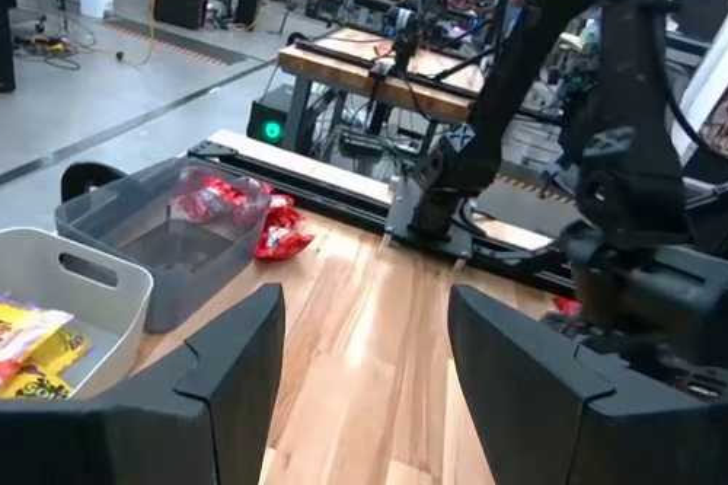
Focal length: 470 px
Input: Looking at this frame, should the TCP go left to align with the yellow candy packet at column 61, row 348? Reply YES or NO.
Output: YES.
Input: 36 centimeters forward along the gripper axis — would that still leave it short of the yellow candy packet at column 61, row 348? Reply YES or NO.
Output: NO.
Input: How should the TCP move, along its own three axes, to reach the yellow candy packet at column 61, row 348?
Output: Left by 22.1 centimeters, then down by 16.1 centimeters, then forward by 21.6 centimeters.
